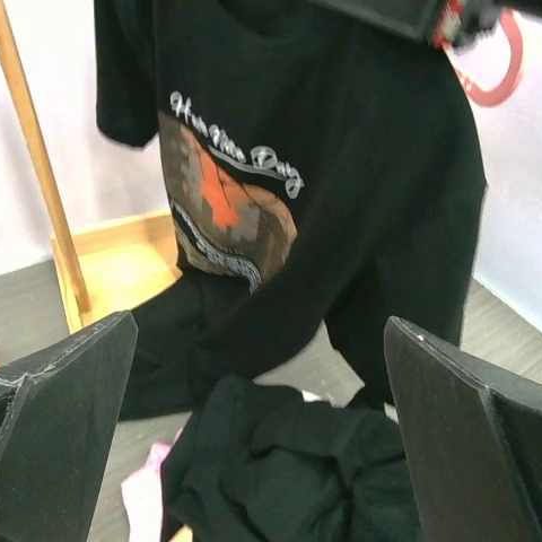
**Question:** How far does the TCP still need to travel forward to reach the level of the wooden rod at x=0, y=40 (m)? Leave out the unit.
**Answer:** 0.298

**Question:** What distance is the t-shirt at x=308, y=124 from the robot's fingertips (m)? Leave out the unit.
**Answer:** 0.222

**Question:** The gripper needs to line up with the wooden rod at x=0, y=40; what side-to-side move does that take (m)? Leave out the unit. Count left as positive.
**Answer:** 0.219

